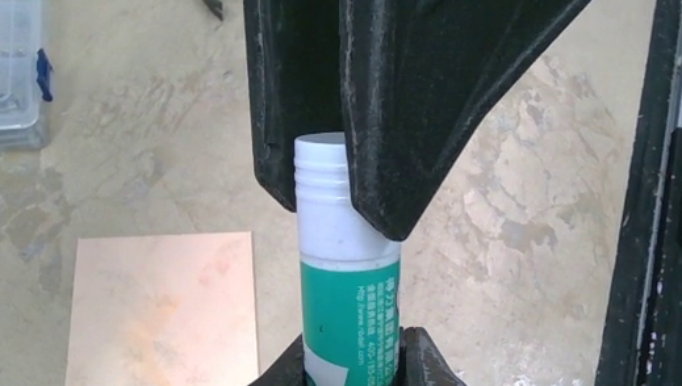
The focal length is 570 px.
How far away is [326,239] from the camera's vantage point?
100 millimetres

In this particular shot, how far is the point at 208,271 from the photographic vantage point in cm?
38.8

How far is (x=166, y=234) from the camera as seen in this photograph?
1.314 ft

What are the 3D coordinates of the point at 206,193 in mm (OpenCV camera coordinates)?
(-95, 2, 420)

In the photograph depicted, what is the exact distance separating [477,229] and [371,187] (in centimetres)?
35.8

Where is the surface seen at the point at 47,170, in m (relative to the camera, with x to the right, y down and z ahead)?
(-0.202, -0.015, 0.415)

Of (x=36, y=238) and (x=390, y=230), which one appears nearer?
(x=390, y=230)

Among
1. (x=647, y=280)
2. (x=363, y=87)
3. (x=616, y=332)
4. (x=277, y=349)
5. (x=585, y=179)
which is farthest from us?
(x=585, y=179)

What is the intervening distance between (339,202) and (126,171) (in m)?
0.358

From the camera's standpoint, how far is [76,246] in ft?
1.277

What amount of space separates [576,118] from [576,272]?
0.509 feet

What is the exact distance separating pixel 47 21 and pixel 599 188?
1.499ft

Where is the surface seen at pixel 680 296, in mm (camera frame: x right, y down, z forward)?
(271, 82, 419)

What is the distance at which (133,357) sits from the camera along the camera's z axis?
35.4cm

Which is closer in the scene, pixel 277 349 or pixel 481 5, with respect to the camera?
pixel 481 5

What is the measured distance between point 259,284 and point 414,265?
112 millimetres

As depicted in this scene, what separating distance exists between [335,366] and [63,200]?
0.355m

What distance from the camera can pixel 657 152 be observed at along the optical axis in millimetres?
497

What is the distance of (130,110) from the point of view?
447 millimetres

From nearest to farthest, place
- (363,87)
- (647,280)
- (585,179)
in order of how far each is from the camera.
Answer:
(363,87) < (647,280) < (585,179)

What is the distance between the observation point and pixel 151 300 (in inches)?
14.71

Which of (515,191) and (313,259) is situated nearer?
(313,259)

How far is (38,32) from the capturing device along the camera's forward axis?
42.4 centimetres
